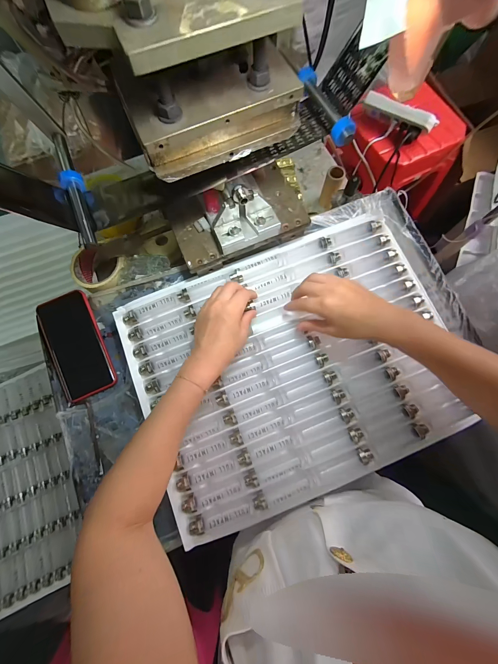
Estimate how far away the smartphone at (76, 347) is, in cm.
40.0
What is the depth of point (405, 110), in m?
0.697
